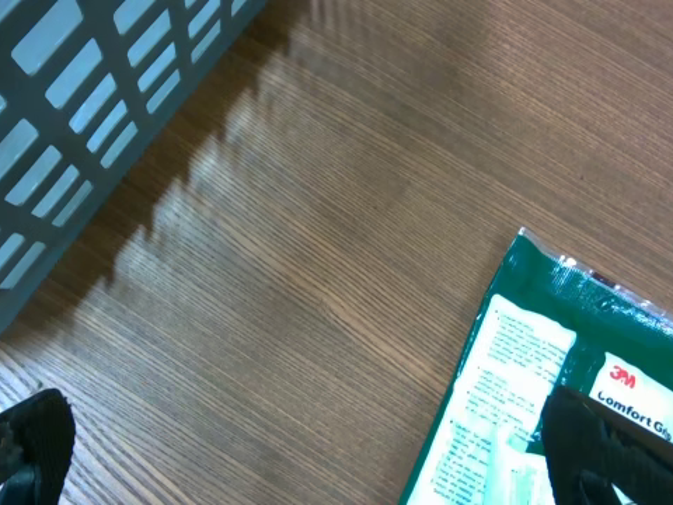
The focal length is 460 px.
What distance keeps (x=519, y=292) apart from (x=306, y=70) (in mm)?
196

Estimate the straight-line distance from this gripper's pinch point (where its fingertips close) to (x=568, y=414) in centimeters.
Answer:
5.0

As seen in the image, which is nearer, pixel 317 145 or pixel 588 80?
pixel 317 145

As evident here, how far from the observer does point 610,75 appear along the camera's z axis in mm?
332

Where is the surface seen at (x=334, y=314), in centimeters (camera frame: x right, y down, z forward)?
(-0.2, 3.7, 27.0)

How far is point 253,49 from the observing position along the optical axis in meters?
0.302

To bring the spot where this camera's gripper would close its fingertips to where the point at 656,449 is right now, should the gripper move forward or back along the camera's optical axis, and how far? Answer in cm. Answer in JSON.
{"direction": "back", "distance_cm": 2.4}

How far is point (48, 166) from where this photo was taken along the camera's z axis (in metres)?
0.177

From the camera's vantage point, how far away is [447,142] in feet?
0.998

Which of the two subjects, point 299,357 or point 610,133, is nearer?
point 299,357

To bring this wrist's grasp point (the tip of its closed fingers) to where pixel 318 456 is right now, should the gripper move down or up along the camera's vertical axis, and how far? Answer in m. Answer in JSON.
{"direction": "down", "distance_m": 0.079}

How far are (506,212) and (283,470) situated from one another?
0.679ft

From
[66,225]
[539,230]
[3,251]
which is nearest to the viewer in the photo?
[3,251]

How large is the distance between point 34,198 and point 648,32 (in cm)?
41.3

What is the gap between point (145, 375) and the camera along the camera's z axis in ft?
0.818

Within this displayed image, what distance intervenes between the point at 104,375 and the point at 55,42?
176 millimetres

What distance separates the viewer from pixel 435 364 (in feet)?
0.889

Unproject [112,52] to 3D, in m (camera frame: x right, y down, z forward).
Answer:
(-0.088, -0.078, 0.173)

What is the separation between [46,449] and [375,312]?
209 mm

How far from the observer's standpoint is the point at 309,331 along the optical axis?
0.873 ft

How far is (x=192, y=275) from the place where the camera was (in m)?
0.265

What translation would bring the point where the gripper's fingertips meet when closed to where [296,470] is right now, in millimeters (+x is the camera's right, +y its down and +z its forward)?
(-16, 86, 154)

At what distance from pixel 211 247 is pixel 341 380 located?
0.110 metres

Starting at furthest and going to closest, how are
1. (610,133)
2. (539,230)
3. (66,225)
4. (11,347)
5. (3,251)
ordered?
(610,133) > (539,230) > (11,347) > (66,225) > (3,251)

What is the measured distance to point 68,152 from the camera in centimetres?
18.4

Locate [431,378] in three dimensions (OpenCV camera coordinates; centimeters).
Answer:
(5.5, 7.3, 26.9)
